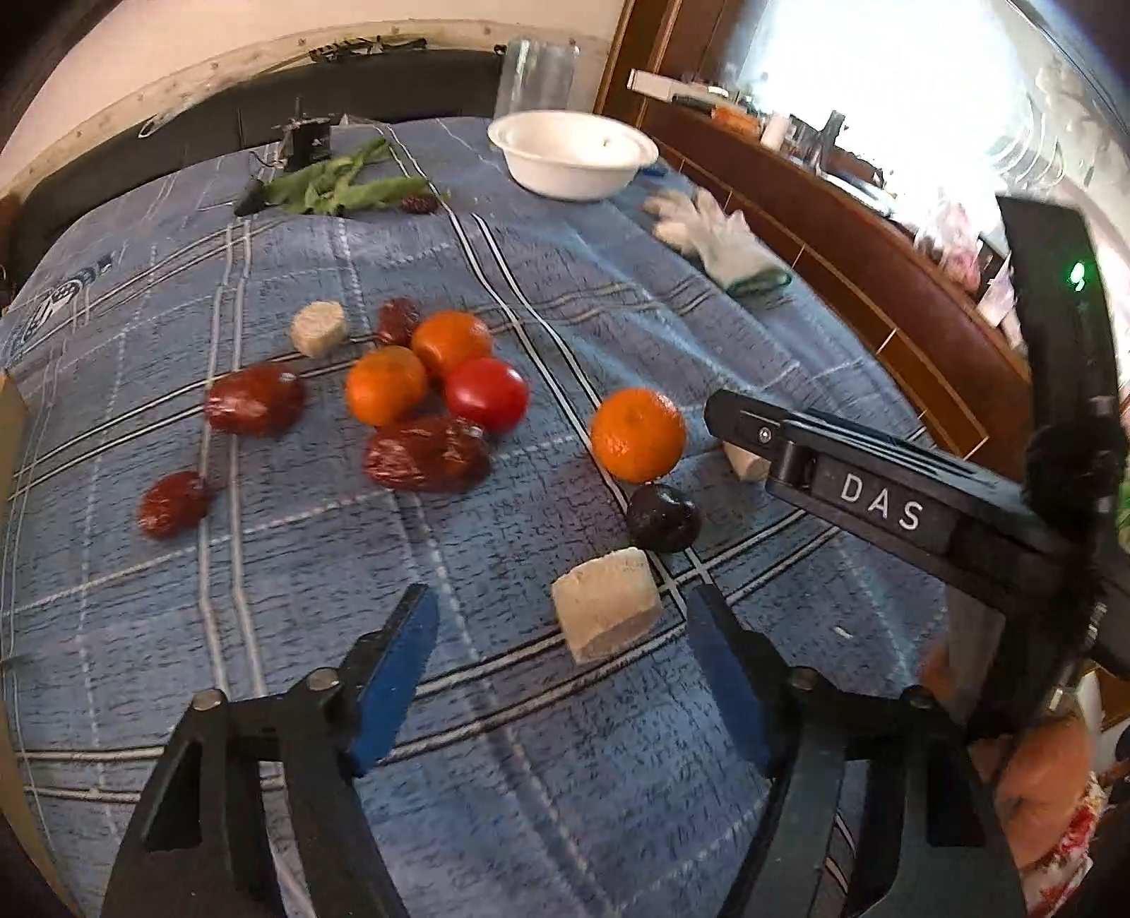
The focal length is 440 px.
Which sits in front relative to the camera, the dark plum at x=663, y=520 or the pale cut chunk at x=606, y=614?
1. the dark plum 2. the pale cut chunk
2
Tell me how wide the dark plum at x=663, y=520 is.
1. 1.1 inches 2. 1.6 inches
1
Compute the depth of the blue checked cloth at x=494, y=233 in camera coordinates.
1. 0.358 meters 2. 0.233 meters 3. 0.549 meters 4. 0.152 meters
2
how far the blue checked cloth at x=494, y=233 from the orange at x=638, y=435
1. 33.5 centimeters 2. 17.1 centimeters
2
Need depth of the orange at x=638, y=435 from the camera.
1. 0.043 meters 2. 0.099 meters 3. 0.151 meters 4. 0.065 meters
3
